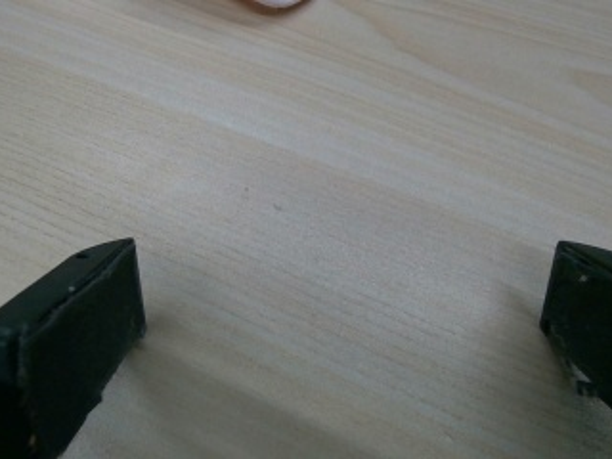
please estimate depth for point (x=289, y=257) Point (x=289, y=257) sits about 10.5 centimeters away.
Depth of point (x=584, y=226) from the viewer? 10.9 centimeters.
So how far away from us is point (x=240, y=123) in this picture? 12.5 centimeters or so.
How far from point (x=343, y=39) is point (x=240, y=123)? Around 4.9 centimeters.
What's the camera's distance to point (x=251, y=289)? Point (x=251, y=289) sits about 10.1 centimeters away.
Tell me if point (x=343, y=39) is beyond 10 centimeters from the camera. yep
